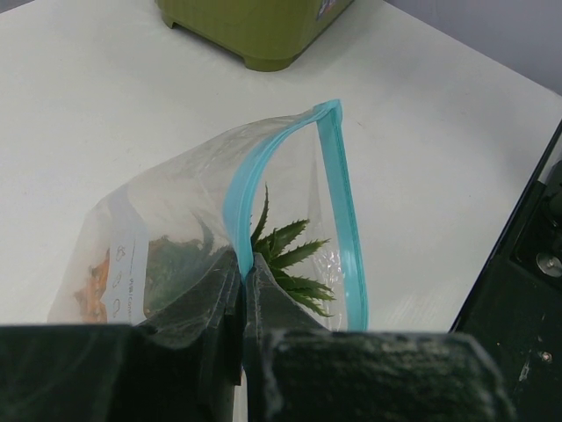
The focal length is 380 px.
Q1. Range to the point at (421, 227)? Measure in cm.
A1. 44.0cm

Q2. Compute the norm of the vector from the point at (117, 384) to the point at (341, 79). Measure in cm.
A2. 57.1cm

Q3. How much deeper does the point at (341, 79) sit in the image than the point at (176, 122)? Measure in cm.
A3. 9.6cm

